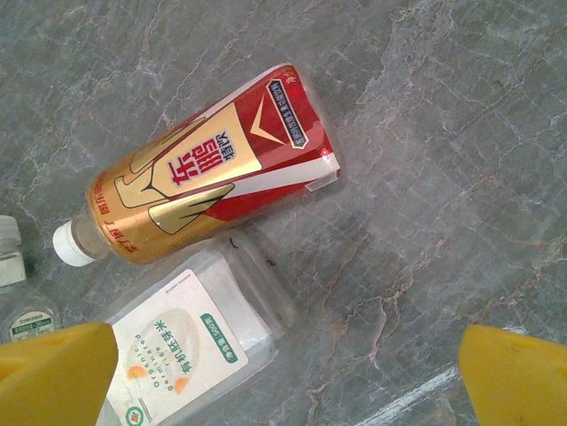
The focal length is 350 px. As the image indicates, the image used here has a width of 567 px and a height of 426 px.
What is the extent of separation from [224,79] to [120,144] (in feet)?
0.30

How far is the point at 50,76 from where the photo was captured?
10.80 inches

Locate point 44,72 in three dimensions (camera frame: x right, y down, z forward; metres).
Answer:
(-0.195, -0.111, 0.275)

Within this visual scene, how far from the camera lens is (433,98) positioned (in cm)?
22.3

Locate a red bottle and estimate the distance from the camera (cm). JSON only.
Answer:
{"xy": [204, 168], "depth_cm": 17.9}

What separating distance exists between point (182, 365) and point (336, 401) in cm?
10.5

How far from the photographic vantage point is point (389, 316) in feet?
0.73

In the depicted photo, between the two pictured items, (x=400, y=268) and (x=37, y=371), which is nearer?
(x=37, y=371)

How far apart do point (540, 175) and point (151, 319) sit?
24.6 centimetres

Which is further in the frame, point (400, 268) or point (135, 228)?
point (400, 268)

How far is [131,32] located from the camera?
0.26m

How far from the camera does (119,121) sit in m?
0.26

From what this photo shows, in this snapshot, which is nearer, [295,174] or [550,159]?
[295,174]

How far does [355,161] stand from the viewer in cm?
23.0

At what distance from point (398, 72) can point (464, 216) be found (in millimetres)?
103

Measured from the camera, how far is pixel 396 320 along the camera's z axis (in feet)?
0.73

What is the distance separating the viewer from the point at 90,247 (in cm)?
21.4

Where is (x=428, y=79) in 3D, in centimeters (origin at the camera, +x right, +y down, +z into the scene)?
(9.2, -8.5, 22.4)
